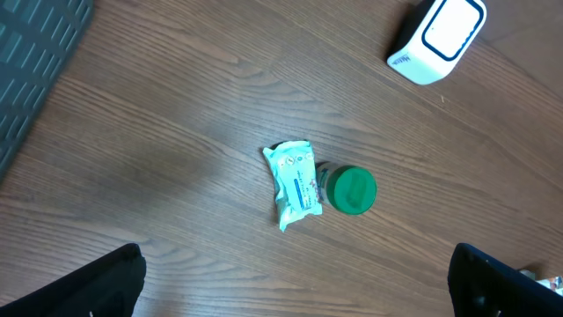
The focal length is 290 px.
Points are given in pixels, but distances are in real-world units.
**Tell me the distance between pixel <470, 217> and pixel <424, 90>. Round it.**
Roughly 27 centimeters in a straight line.

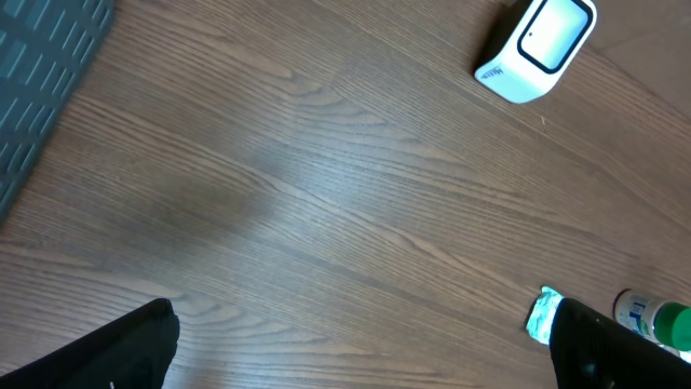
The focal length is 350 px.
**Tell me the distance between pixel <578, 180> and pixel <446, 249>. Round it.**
Roughly 25 centimeters in a straight line.

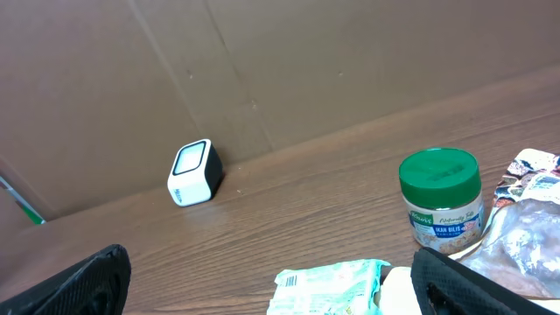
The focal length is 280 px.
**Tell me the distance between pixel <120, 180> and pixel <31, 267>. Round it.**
Roughly 26 centimeters in a straight line.

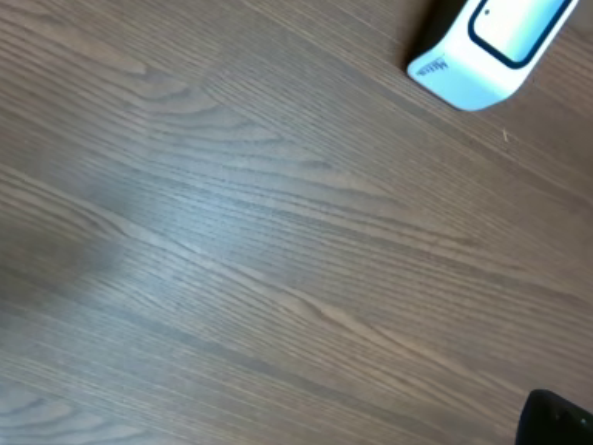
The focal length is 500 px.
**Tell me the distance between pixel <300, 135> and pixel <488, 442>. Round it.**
Roughly 39 centimeters in a straight line.

